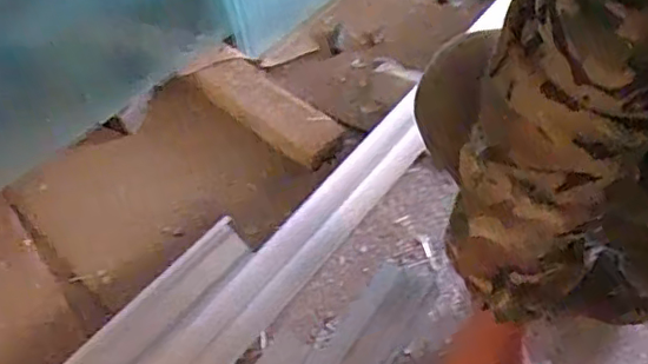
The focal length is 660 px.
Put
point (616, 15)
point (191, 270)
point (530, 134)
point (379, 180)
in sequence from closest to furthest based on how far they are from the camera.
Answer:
point (616, 15)
point (530, 134)
point (191, 270)
point (379, 180)

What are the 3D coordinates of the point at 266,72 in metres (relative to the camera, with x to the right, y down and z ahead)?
(-0.091, -0.174, 1.053)

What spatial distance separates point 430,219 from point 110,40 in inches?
25.25

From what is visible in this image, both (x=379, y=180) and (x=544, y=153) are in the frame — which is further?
(x=379, y=180)

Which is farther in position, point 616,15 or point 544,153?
point 544,153

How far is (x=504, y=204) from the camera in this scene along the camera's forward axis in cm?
48.9

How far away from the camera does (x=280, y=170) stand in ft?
3.103

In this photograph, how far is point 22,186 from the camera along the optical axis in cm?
88.4

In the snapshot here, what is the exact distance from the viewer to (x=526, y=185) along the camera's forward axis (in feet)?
1.562

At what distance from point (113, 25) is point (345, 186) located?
21.44 inches

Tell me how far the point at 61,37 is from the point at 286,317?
2.006 ft

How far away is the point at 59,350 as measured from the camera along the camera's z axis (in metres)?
0.798

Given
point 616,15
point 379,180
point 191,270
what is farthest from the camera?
point 379,180

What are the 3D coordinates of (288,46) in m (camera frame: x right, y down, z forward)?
(-0.059, -0.221, 1.085)

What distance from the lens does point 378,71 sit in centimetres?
105.0

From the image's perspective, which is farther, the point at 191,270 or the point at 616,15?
the point at 191,270

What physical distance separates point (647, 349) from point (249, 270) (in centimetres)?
49.6

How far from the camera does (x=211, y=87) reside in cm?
99.2

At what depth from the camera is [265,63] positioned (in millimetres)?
1064

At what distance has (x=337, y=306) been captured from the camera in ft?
2.714

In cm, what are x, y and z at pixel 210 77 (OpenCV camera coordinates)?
(-17.2, -15.9, 100.0)

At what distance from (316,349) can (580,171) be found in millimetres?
430

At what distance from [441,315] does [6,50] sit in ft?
2.563
